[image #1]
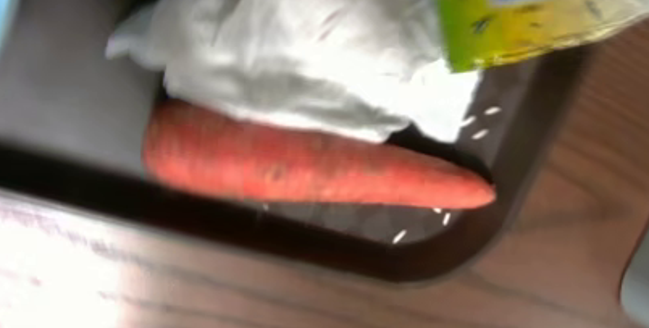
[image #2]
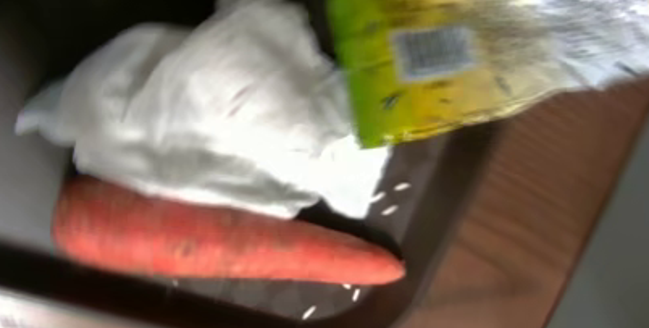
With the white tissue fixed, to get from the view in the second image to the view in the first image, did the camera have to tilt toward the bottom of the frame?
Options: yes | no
yes
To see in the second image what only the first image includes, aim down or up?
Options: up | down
down
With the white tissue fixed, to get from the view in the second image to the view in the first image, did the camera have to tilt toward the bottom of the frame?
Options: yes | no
yes
